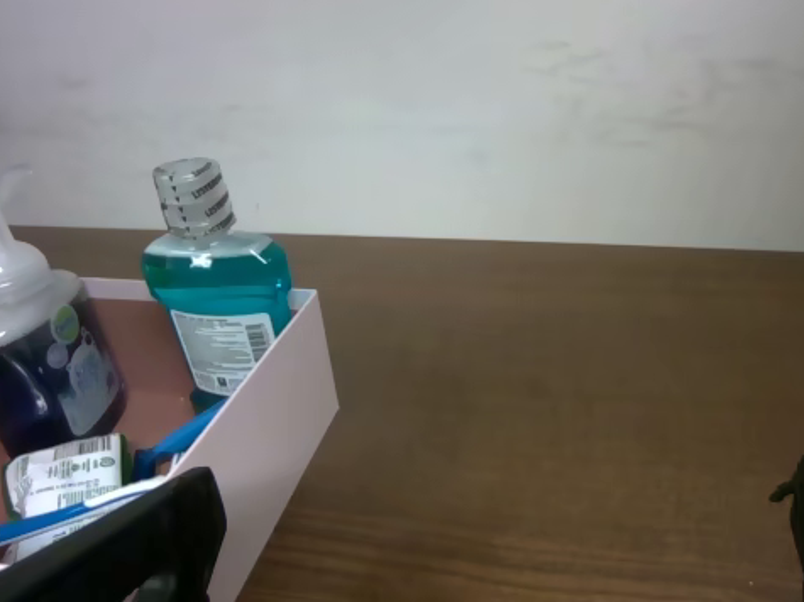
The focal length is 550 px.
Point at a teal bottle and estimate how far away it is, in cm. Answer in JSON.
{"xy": [217, 274], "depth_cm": 28.1}
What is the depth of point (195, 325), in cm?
29.9
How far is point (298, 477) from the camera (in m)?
0.311
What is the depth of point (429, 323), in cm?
47.1
